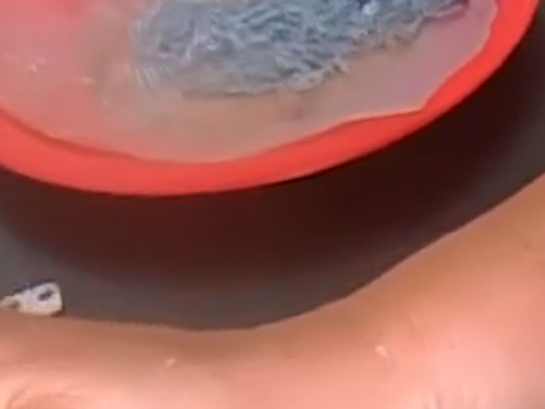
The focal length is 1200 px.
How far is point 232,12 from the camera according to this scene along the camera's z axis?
473 millimetres

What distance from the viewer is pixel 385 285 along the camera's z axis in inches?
10.78

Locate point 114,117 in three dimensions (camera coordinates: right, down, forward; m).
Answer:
(-0.056, -0.032, 0.447)

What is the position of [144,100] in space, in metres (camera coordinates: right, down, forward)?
(-0.046, -0.038, 0.451)

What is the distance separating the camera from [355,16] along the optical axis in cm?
46.3

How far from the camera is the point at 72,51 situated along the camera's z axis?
0.468 meters

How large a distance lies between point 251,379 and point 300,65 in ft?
0.778

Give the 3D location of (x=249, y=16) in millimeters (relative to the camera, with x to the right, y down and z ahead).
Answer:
(-9, -74, 470)

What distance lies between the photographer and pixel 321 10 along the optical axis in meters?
0.466

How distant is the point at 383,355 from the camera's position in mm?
244

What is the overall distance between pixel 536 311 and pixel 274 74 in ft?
0.685

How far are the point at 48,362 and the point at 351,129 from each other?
19.0cm

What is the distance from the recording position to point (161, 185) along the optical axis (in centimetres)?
39.2

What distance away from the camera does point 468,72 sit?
0.391 meters

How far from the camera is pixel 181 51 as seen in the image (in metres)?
0.473
